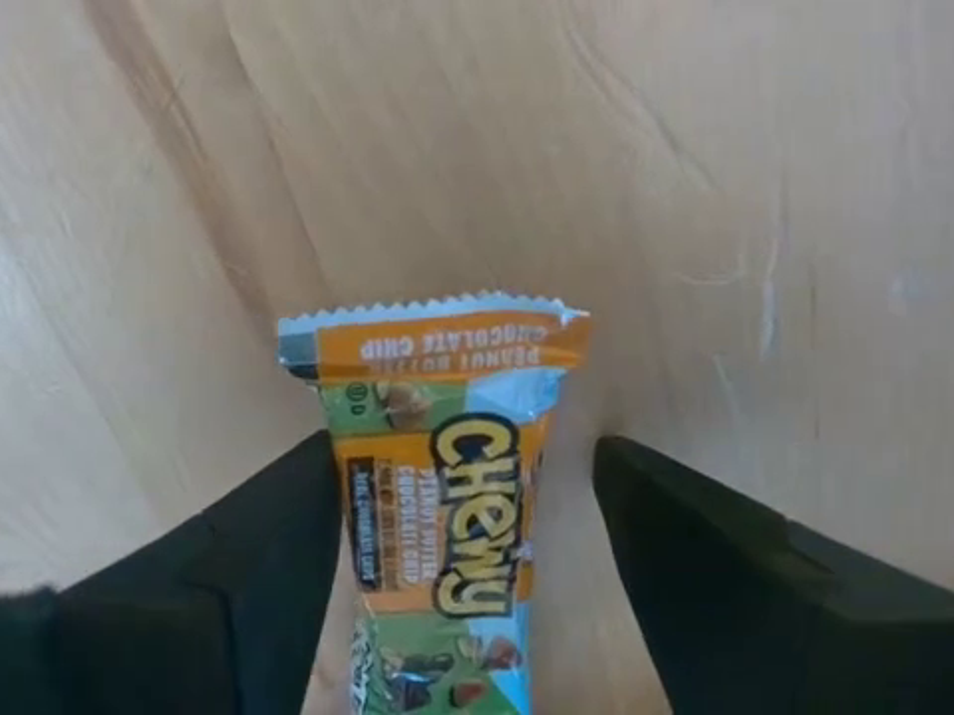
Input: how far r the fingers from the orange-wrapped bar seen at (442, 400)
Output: 2.8 centimetres
